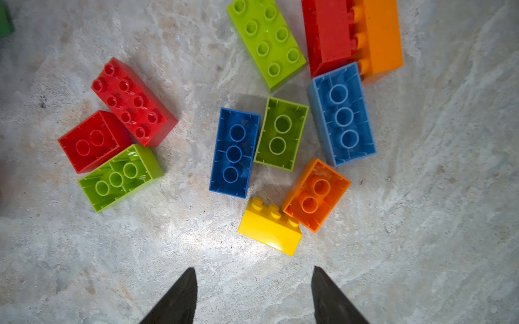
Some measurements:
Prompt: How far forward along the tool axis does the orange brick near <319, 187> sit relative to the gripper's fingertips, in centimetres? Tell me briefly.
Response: 6.7 centimetres ahead.

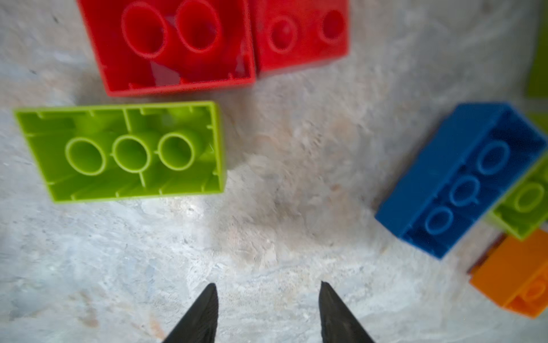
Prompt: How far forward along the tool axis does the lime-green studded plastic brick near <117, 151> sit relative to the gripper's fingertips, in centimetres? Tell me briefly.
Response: 0.7 centimetres ahead.

